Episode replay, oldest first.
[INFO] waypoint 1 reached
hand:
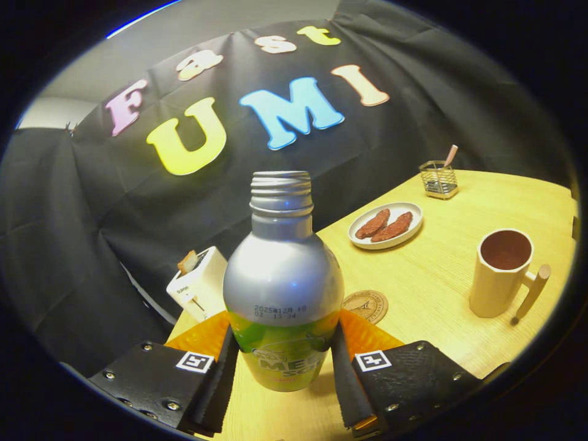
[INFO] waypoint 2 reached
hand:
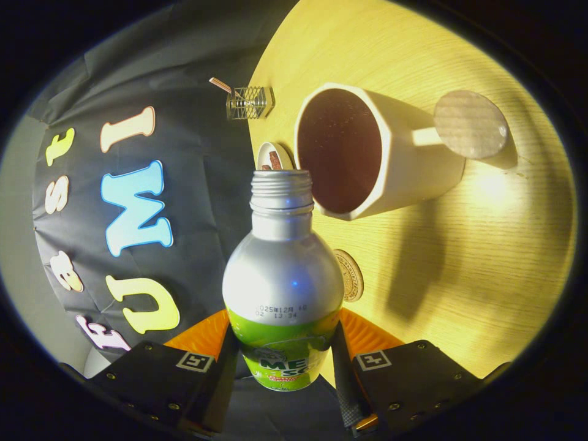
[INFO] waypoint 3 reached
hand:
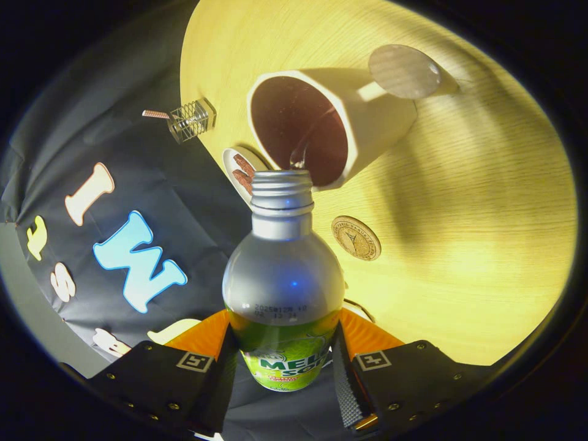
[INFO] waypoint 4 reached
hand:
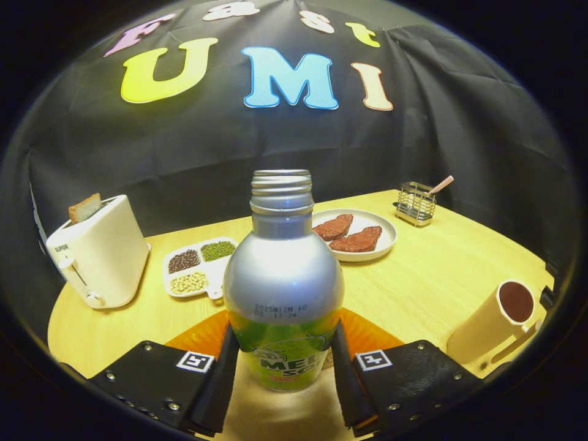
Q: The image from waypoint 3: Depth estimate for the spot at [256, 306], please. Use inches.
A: 3.1 in
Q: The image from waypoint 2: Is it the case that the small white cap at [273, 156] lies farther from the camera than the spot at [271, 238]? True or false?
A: True
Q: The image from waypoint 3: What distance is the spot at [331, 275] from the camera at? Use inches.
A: 3.5 in
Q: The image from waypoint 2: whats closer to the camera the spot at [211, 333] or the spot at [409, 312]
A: The spot at [211, 333]
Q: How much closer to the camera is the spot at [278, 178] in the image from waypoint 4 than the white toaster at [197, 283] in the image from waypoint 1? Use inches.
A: 11.4 in
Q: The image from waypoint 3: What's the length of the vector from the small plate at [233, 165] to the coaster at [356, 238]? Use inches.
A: 14.7 in
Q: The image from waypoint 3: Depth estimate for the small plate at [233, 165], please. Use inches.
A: 19.4 in
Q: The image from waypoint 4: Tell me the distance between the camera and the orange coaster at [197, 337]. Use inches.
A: 3.3 in
